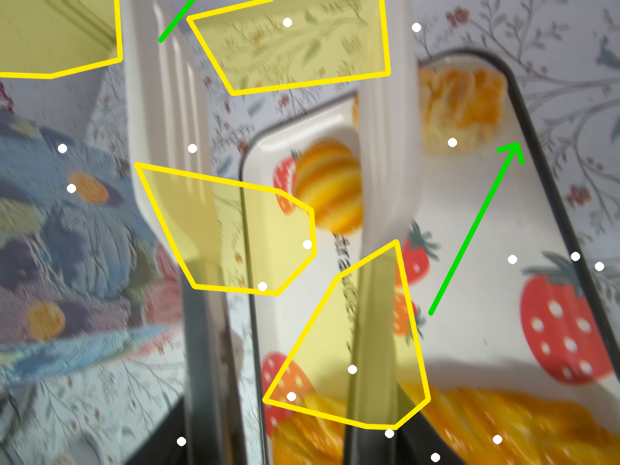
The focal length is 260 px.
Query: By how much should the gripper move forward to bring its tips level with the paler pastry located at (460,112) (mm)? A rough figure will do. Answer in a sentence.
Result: In the pointing direction, the distance still to close between the jaws and the paler pastry located at (460,112) is 140 millimeters.
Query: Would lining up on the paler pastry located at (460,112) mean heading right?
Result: yes
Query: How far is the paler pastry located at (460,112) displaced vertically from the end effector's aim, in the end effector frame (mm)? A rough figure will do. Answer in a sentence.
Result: In the gripper frame, the vertical correction needed to align with the paler pastry located at (460,112) is 72 millimeters up.
